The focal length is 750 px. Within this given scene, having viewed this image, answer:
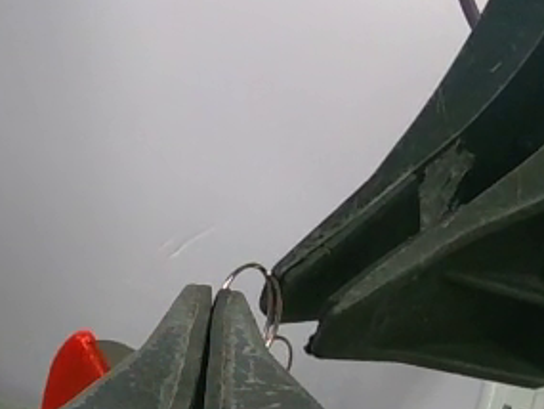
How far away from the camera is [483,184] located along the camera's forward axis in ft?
0.650

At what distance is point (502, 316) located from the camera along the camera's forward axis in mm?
197

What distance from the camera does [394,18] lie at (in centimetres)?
75.6

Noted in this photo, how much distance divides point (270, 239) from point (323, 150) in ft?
0.362

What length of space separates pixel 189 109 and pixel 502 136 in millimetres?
612

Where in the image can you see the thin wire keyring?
[252, 274]

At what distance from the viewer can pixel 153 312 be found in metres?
0.818

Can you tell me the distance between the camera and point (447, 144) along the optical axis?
19.2 centimetres

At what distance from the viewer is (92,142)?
80.3cm

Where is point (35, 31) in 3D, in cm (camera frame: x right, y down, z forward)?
(-25.4, -18.5, 79.4)

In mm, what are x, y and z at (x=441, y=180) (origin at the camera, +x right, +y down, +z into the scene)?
(43, -6, 191)

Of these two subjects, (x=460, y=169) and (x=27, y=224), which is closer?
(x=460, y=169)

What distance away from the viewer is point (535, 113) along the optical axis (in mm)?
203

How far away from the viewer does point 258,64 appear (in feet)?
2.542

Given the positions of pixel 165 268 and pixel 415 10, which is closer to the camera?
pixel 415 10

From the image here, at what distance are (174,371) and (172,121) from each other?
27.93 inches

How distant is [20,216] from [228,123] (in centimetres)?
25.6
